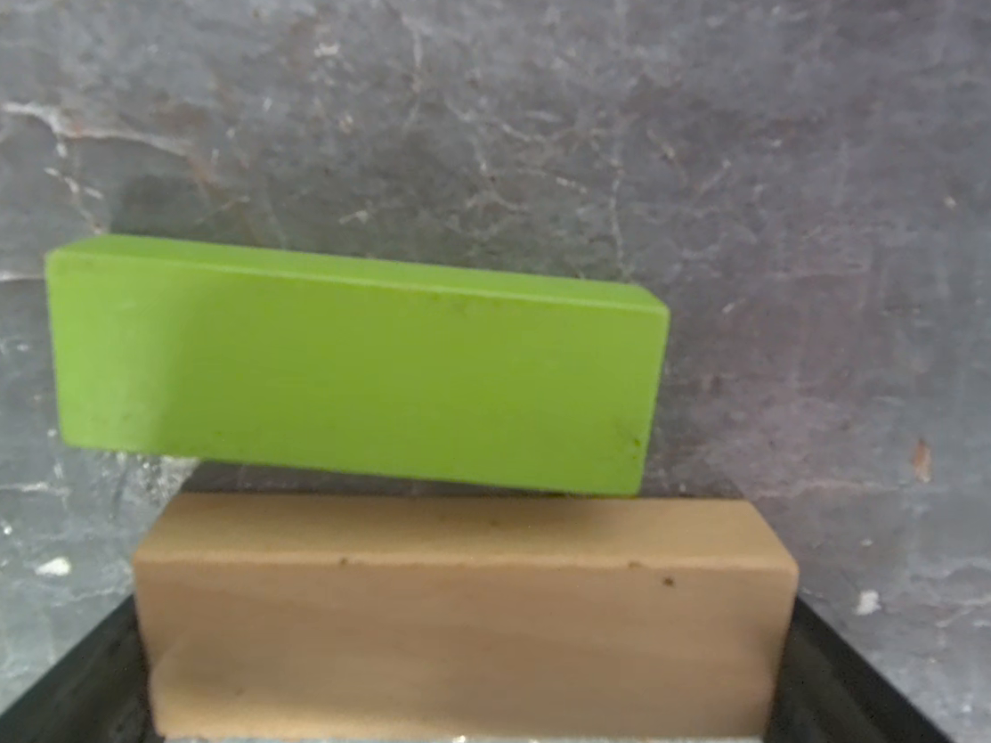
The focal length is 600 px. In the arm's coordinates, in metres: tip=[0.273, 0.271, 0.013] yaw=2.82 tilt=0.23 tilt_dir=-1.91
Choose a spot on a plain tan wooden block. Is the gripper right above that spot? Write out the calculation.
Plain tan wooden block: at (461, 616)
Going straight down, the gripper lands at: (467, 634)
Offset right in the image ≈ -0.001 m
Offset up in the image ≈ 0.010 m
Image right, in the arm's axes = (cos(yaw), sin(yaw)) = (cos(2.82), sin(2.82)) = (-0.949, 0.316)
Image up, in the arm's axes = (-sin(yaw), cos(yaw)) = (-0.316, -0.949)
Move = offset right · image right + offset up · image up = -0.001 · (-0.949, 0.316) + 0.010 · (-0.316, -0.949) = (-0.002, -0.010) m
Goal = tip + move = (0.273, 0.271) + (-0.002, -0.010) = (0.271, 0.261) m
Length of the move = √((-0.002)² + (-0.010)²) = 0.010 m
Lined up (within 0.02 m)? 0.010 < 0.02, so yes
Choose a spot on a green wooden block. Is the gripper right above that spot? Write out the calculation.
Green wooden block: at (353, 368)
Going straight down, the gripper lands at: (467, 634)
Offset right in the image ≈ -0.015 m
Offset up in the image ≈ 0.045 m
Image right, in the arm's axes = (cos(yaw), sin(yaw)) = (cos(2.82), sin(2.82)) = (-0.949, 0.316)
Image up, in the arm's axes = (-sin(yaw), cos(yaw)) = (-0.316, -0.949)
Move = offset right · image right + offset up · image up = -0.015 · (-0.949, 0.316) + 0.045 · (-0.316, -0.949) = (0.000, -0.047) m
Goal = tip + move = (0.273, 0.271) + (0.000, -0.047) = (0.273, 0.224) m
Length of the move = √(0.000² + (-0.047)²) = 0.047 m
Lined up (within 0.02 m)? 0.047 ≥ 0.02, so no
